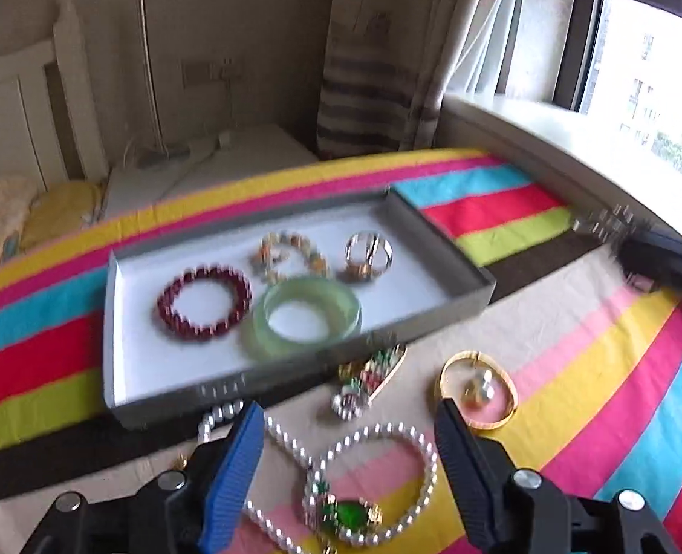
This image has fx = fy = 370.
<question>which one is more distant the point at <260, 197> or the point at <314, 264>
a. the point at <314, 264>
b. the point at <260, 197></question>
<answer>b</answer>
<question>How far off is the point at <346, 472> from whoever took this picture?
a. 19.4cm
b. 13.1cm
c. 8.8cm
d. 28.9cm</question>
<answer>a</answer>
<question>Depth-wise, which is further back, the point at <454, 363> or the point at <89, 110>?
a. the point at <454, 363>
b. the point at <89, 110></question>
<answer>b</answer>
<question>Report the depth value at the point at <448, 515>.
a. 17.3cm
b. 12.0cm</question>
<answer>a</answer>
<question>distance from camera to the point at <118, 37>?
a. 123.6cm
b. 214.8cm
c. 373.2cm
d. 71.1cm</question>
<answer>d</answer>
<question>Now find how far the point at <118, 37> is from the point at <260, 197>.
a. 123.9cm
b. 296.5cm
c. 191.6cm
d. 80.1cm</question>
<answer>d</answer>
